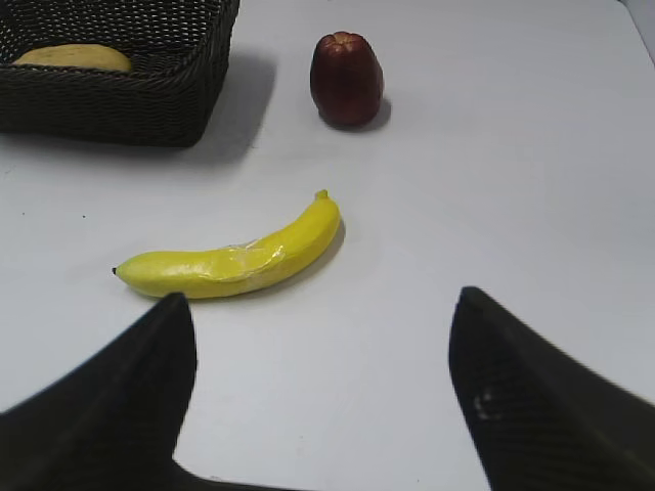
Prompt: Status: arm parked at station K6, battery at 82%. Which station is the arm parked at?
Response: The arm is parked at station K6.

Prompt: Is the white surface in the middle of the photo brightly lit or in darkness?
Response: The white surface is brightly lit.

Prompt: Depth of the banana seen at (236, 257) from the viewer? Answer in cm.
Response: 36.5 centimetres

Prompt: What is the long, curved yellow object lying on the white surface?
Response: Banana

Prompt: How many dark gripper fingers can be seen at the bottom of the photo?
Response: Two gripper fingers can be seen.

Prompt: is the basket seen at (124, 102) further away than 100 centimetres from cam
(yes/no)
Response: No

